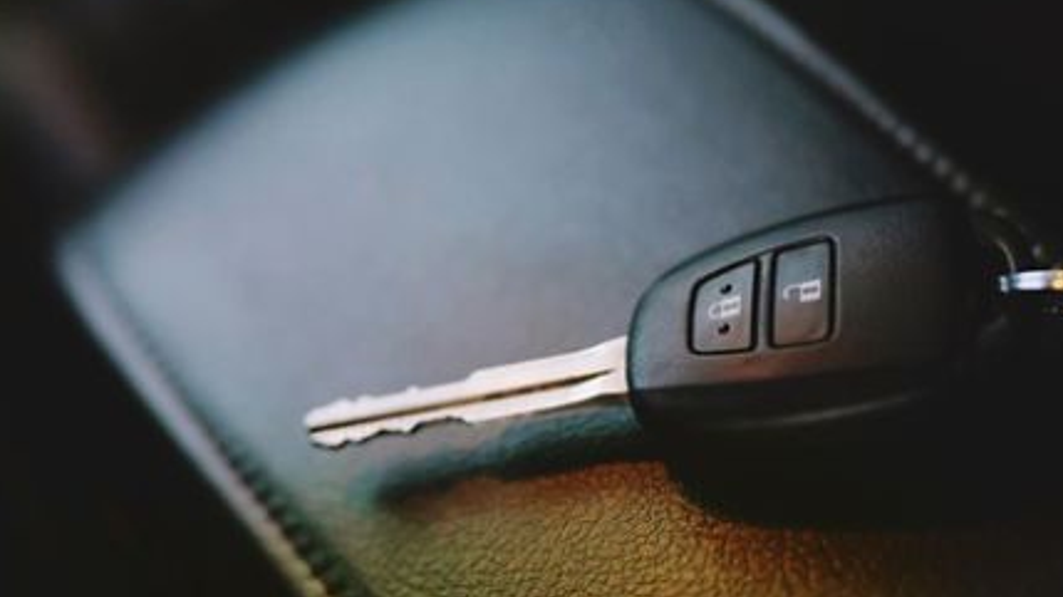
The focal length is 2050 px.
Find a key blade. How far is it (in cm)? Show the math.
Pixel: (479, 397)
Endpoints: (308, 429), (625, 367)
Size in the image = sqrt((625 - 308)^2 + (429 - 367)^2) = 323 px
Real size: about 4.0 cm
Depth = focal length * real size / size in the image = 2050 * 4.0 / 323 = 25.4 cm
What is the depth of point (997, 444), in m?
0.227
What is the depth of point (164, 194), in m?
0.323
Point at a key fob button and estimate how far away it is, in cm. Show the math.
Pixel: (801, 296)
Endpoints: (794, 345), (813, 244)
Size in the image = sqrt((813 - 794)^2 + (345 - 244)^2) = 103 px
Real size: about 1.2 cm
Depth = focal length * real size / size in the image = 2050 * 1.2 / 103 = 23.9 cm
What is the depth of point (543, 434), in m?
0.257
